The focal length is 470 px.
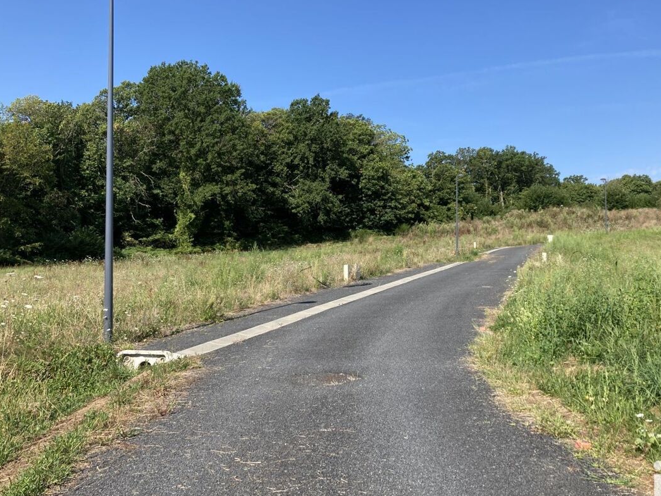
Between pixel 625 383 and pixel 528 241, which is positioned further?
pixel 528 241

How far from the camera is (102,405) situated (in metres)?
5.12

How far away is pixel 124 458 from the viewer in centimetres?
395

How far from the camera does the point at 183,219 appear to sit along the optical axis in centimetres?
4448

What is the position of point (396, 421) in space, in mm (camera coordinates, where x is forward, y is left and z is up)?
(4507, -639, -1665)

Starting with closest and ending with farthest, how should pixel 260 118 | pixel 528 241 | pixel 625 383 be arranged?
pixel 625 383, pixel 528 241, pixel 260 118

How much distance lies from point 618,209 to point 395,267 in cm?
7178

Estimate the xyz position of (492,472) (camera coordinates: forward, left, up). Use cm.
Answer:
(350, -121, -168)

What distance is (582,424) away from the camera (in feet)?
14.1

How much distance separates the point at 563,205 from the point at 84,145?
69653 millimetres

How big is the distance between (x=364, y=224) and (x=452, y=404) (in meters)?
56.4

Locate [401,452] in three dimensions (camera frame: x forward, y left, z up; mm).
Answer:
(3848, -582, -1676)

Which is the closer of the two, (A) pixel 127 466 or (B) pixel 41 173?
(A) pixel 127 466

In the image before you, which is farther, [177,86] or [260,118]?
[260,118]

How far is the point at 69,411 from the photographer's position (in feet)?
16.4

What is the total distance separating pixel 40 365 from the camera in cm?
607

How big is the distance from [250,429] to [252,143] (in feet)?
154

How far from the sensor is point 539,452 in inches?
152

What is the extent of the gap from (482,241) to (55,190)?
40.1 m

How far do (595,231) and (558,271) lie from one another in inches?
1671

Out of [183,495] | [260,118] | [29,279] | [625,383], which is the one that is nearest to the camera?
[183,495]

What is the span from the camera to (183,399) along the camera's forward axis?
5327 millimetres

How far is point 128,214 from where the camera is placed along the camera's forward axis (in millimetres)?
46005
